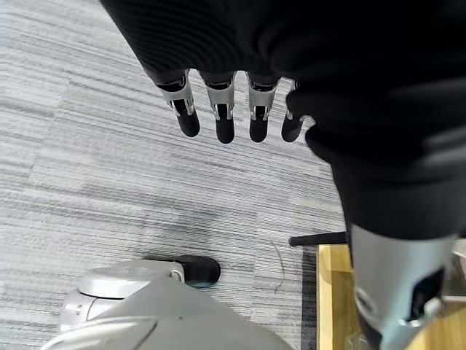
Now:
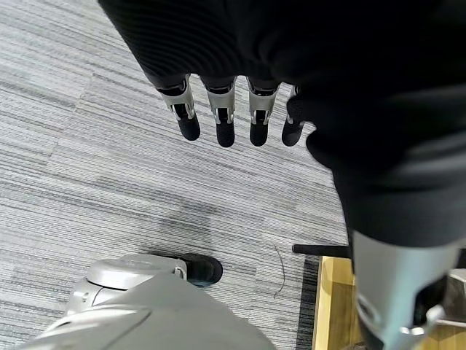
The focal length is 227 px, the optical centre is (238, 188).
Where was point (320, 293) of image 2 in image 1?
[320, 284]
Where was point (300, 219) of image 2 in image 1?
[294, 212]
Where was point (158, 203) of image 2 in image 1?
[148, 207]
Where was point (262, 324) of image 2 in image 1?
[265, 320]
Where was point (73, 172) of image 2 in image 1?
[58, 182]
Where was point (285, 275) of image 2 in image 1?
[284, 269]
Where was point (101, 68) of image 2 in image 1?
[78, 76]
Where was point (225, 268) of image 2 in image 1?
[223, 267]
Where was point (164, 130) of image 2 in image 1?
[149, 133]
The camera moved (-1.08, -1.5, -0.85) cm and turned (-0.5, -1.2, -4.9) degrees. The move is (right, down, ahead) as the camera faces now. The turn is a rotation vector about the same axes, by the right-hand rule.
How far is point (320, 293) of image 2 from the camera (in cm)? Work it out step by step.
Match in image 1: (320, 284)
Lens distortion: small
Corrected for the turn = (320, 284) rotated by (0.5, 1.2, 4.9) degrees = (317, 289)
Parallax in y = 289 - 293 = -4 px, too small to triangulate
Depth ≈ 57.8 cm
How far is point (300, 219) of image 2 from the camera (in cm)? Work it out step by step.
Match in image 1: (294, 212)
Lens distortion: small
Corrected for the turn = (294, 212) rotated by (0.5, 1.2, 4.9) degrees = (297, 215)
Parallax in y = 215 - 219 = -4 px, too small to triangulate
Depth ≈ 72.4 cm
